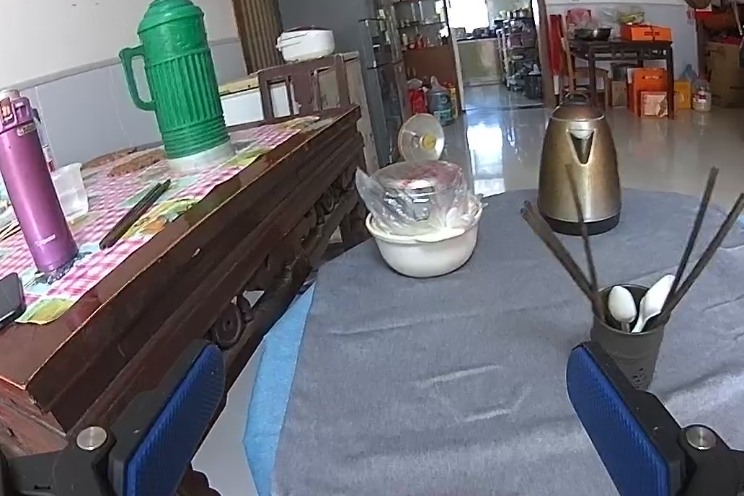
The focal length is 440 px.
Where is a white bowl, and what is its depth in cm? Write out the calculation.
Pixel: (411, 256)
Opposite edges: (377, 245), (474, 245)
Span in pixels = 474 − 377 = 97 px
Real span ≈ 14.9 cm
Distance from the camera = focal length × real span / span in pixels = 440 × 14.9 / 97 = 67.6 cm
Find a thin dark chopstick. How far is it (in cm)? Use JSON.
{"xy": [739, 204], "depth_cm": 28.9}
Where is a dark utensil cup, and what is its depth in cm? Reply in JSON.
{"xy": [635, 350], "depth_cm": 35.0}
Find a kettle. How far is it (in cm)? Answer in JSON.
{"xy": [579, 155], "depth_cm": 66.9}
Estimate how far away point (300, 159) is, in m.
0.75
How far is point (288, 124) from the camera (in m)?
0.98
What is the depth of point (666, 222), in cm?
69.4
